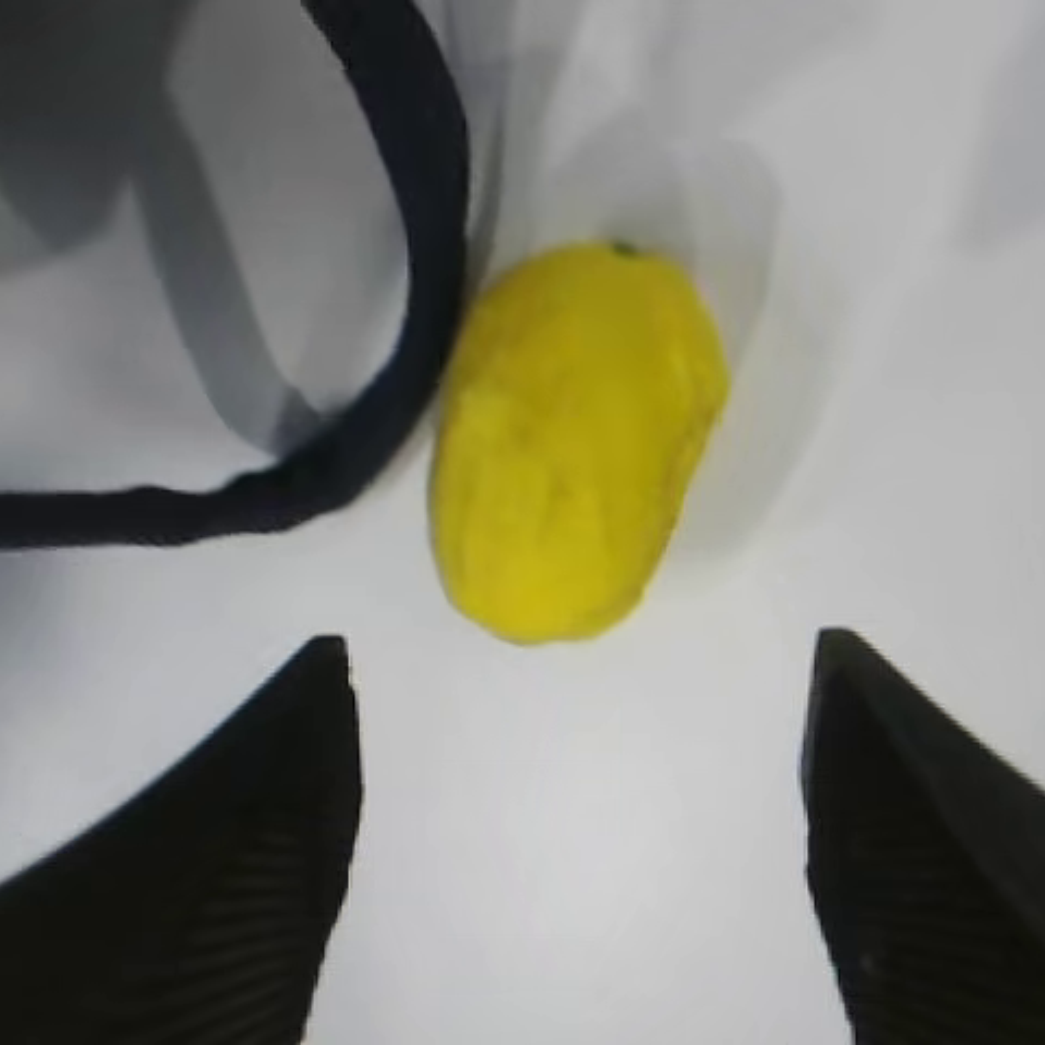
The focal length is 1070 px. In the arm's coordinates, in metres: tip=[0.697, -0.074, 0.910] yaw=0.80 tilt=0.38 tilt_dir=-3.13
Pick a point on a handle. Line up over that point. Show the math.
Handle: pixel (438, 240)
Spot straight below the gripper: (705, 519)
Offset right in the picture ≈ -0.059 m
Offset up in the picture ≈ 0.060 m
Picture right, in the arm's axes = (cos(yaw), sin(yaw)) = (cos(0.80), sin(0.80)) = (0.697, 0.717)
Picture up, in the arm's axes = (-sin(yaw), cos(yaw)) = (-0.717, 0.697)
Move = offset right × picture right + offset up × picture up = -0.059 × (0.697, 0.717) + 0.060 × (-0.717, 0.697) = (-0.084, 0.000) m
Target = tip + move = (0.697, -0.074) + (-0.084, 0.000) = (0.613, -0.074) m
Length of the move = √((-0.084)² + 0.000²) = 0.084 m
Lined up already (within 0.02 m)? 0.084 ≥ 0.02, so no
